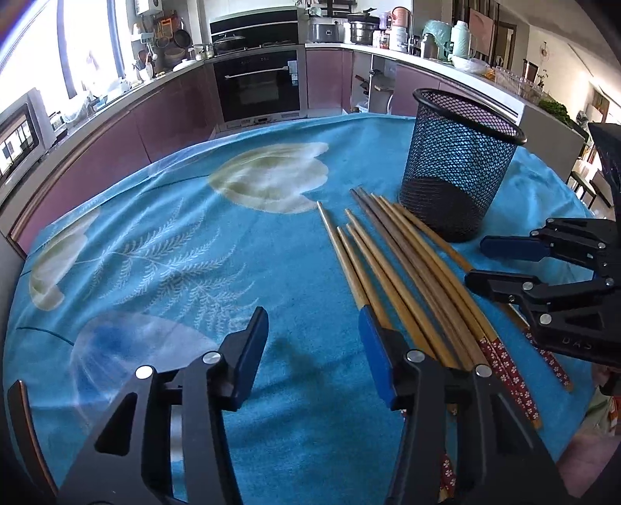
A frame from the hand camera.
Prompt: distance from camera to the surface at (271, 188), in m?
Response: 0.214 metres

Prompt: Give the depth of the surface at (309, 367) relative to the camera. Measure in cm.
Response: 11.8 centimetres

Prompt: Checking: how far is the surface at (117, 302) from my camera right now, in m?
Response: 0.137 metres

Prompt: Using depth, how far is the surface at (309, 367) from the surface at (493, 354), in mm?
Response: 114 millimetres

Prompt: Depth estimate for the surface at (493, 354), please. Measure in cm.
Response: 10.5 centimetres

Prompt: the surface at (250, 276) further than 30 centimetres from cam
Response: No

